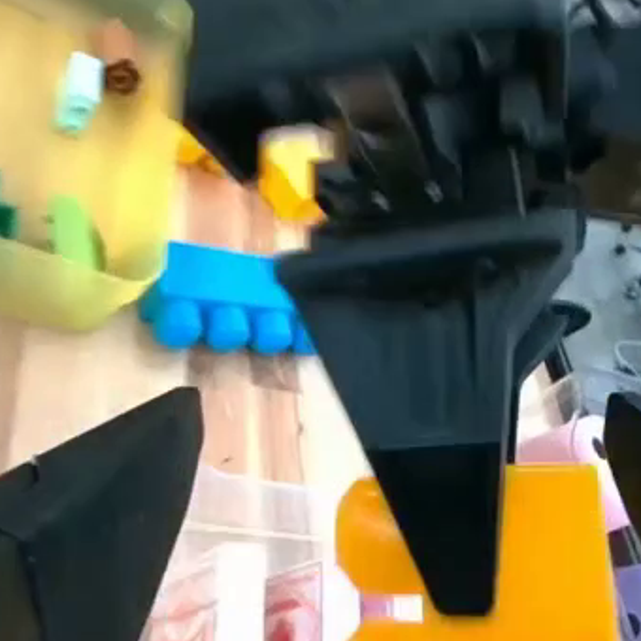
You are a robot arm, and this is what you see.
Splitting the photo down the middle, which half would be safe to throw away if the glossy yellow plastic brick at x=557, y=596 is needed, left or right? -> Left.
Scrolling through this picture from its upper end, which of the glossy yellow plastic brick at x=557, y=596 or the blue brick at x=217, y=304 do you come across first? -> The blue brick.
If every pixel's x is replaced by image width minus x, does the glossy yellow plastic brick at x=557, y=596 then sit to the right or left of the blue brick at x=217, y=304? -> Left.
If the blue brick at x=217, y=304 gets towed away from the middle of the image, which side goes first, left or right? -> Left.
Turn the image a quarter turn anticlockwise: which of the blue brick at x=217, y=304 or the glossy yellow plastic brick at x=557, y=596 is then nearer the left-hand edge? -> The blue brick.
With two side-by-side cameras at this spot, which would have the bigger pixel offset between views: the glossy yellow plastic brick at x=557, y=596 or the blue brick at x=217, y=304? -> The glossy yellow plastic brick.
